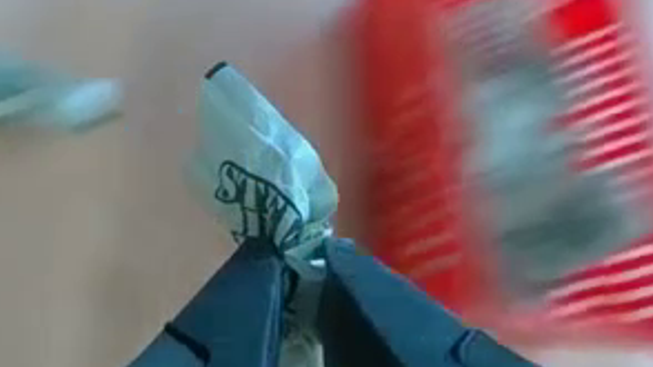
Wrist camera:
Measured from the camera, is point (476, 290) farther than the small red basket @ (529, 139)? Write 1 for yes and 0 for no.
0
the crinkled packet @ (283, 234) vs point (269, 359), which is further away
The crinkled packet @ (283, 234) is the farther one.
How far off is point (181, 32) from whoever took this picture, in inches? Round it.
The camera is 9 inches from point (181, 32).
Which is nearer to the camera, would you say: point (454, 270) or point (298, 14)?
The closer one is point (454, 270).
